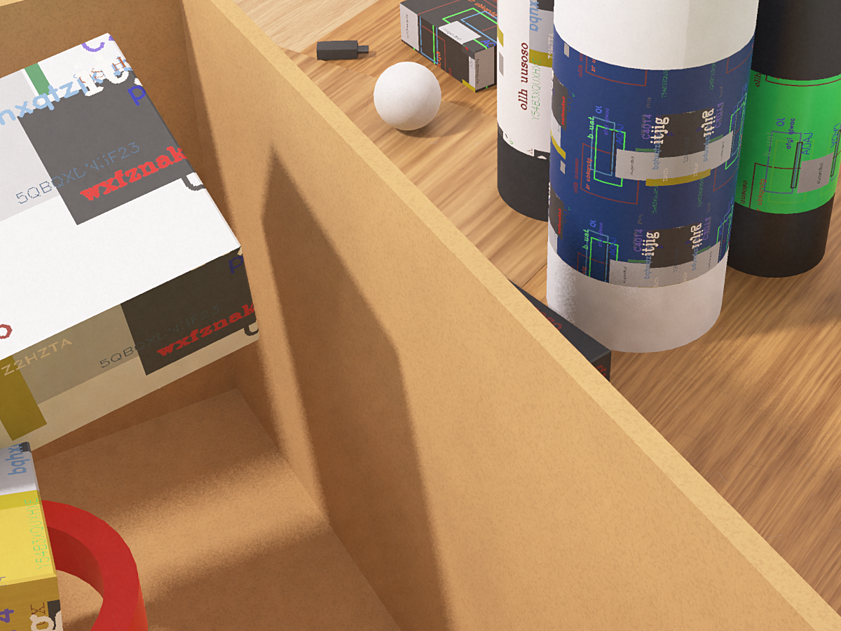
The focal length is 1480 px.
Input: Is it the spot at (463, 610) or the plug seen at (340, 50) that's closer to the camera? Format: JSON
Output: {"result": "spot at (463, 610)"}
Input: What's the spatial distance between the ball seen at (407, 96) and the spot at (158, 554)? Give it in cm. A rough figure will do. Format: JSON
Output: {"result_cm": 34}
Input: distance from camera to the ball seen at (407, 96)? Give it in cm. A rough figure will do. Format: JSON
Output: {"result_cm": 85}
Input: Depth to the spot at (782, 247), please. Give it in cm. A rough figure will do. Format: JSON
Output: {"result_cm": 75}
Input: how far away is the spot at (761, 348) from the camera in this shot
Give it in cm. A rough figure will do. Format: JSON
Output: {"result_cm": 72}
